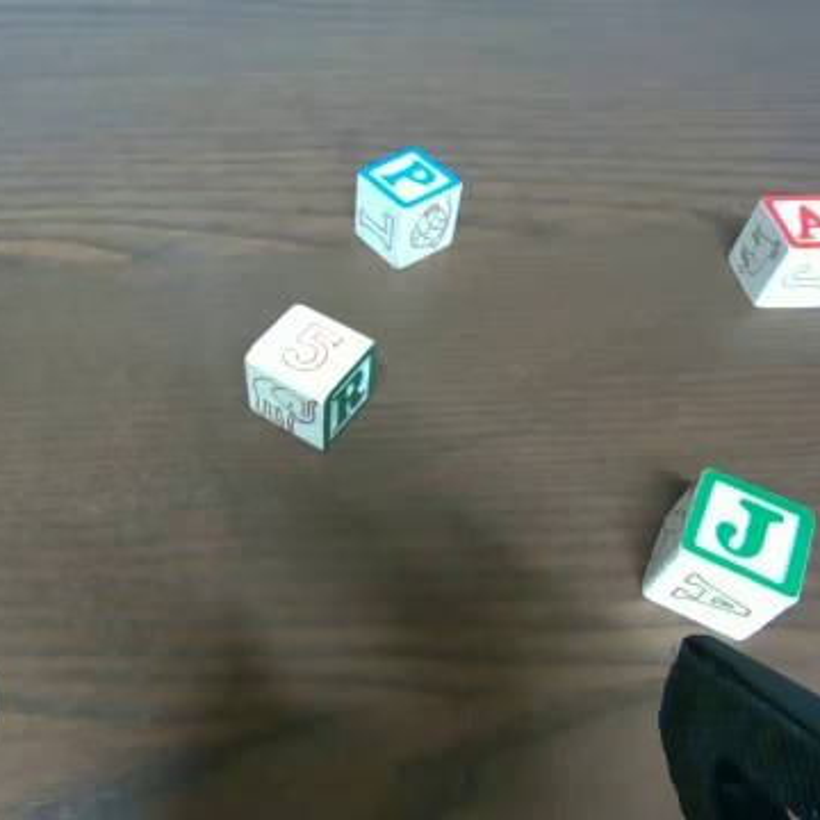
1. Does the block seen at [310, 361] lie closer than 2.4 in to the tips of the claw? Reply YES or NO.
NO
